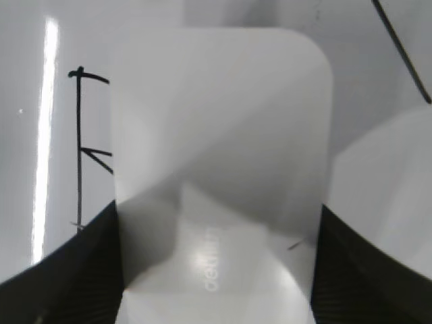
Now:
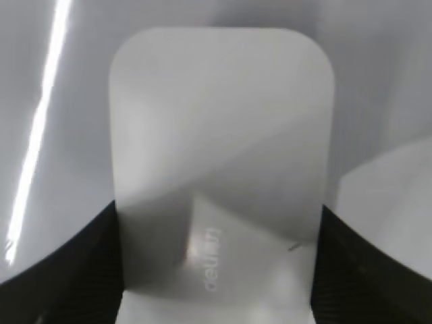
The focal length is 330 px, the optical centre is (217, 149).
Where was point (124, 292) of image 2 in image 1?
moved
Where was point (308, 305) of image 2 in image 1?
moved
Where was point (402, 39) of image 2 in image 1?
[100, 13]
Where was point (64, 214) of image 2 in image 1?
out of view
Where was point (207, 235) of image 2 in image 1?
moved
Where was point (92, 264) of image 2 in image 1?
on the gripper
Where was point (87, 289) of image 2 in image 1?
on the gripper
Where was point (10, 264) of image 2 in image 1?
out of view
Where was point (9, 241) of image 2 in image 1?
out of view
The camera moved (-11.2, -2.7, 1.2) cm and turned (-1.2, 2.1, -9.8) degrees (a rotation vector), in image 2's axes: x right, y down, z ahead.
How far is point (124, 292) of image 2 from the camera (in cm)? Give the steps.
In image 1: it moved, so can't triangulate
Estimated depth ~ 10.6 cm
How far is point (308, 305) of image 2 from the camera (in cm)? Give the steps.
In image 1: it moved, so can't triangulate
Estimated depth ~ 10.1 cm
